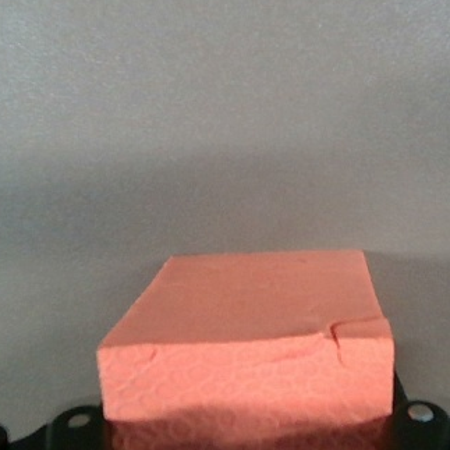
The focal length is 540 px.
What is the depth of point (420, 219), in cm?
16.3
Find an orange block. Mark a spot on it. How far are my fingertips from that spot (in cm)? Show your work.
Where the fingertips would meet: at (264, 358), depth ≈ 16.4 cm
Orange block: at (245, 372), depth ≈ 10.4 cm
Ahead = object depth - fingertip depth = 10.4 - 16.4 = -6.0 cm
Right of the fingertips ≈ 0.0 cm
Down from the fingertips ≈ -1.9 cm
Total distance = √(ahead² + right² + down²) = √((-6.0)² + 0.0² + (-1.9)²) = 6.3 cm
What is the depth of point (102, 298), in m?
0.17
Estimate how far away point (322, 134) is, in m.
0.16
